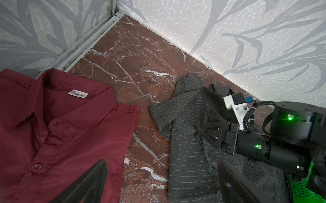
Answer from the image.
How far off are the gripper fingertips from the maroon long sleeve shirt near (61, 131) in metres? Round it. 0.23
